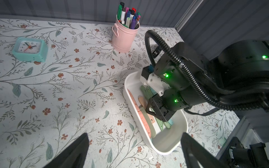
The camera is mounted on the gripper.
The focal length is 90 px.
* **the teal clock at (29, 49) offset left or right:** 30 cm left
* **the teal clock at (29, 49) height off gripper centerline, wrist view:** 5 cm up
